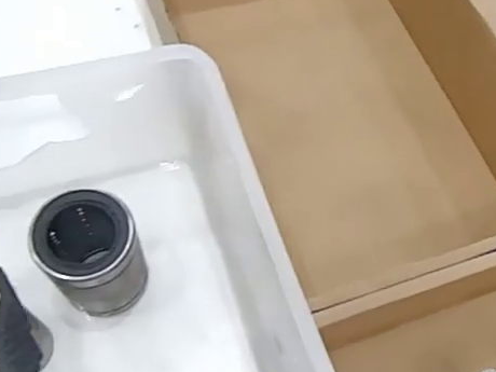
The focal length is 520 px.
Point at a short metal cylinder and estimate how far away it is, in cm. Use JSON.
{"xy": [83, 240], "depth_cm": 27.8}
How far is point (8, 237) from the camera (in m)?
0.32
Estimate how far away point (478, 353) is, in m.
0.33
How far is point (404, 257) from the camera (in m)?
0.35
